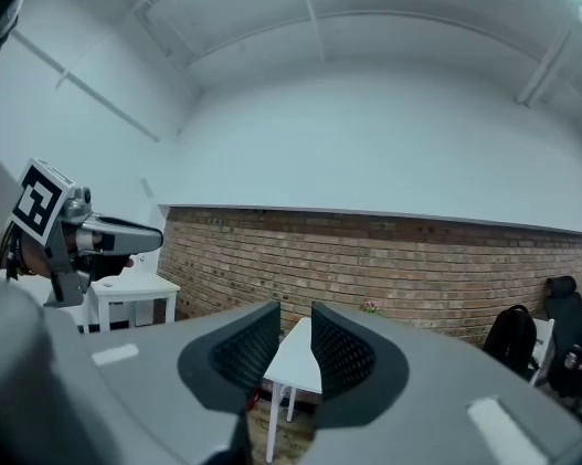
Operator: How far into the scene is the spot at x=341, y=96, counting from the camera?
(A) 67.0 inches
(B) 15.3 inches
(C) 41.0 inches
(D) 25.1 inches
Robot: C
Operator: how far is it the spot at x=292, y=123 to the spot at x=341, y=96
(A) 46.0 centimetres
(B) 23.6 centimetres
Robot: A
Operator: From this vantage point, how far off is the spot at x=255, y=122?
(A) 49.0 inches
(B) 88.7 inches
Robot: A
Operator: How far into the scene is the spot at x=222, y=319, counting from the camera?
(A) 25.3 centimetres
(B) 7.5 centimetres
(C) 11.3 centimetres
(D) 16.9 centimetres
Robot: B
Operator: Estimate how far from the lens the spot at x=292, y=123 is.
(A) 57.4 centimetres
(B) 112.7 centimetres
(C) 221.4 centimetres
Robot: B
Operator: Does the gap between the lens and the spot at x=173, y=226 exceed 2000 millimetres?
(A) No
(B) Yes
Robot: A
